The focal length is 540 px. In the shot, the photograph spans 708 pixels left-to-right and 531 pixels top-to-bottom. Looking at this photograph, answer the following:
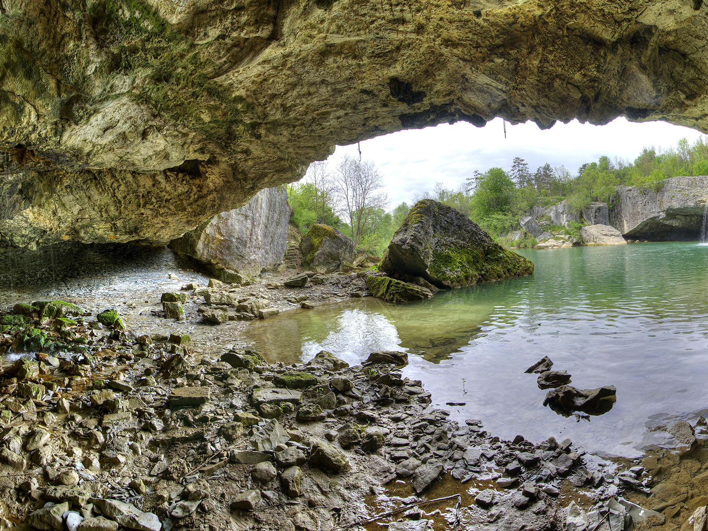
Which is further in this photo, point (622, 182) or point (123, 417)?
point (622, 182)

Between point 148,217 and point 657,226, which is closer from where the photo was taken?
point 148,217

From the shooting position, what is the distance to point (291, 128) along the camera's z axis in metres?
8.55

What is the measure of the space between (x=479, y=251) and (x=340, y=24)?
9.99 metres

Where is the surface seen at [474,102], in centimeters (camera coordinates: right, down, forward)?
(183, -242, 781)

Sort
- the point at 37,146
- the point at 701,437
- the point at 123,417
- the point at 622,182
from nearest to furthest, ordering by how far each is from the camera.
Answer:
the point at 701,437 < the point at 123,417 < the point at 37,146 < the point at 622,182

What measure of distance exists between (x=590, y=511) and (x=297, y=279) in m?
11.8

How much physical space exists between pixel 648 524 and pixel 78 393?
4.48 metres

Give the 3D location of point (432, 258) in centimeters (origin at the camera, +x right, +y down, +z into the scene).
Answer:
(211, -19, 1372)

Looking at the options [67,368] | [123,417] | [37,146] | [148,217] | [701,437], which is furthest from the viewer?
[148,217]

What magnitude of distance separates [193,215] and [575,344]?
7.43 m

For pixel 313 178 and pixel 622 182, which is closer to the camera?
pixel 313 178

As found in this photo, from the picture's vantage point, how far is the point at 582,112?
7.64 meters

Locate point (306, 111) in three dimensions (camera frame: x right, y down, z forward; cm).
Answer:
(-50, -214, 801)

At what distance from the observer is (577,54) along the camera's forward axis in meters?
6.55

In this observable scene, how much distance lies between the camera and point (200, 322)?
9.57 m

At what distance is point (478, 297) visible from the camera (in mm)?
11334

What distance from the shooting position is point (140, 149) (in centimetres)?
805

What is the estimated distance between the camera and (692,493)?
2.61 m

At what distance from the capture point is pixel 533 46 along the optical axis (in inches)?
259

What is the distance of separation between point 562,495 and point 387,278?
978cm

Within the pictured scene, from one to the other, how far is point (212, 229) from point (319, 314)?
5366 mm

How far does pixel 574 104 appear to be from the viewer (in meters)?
7.45
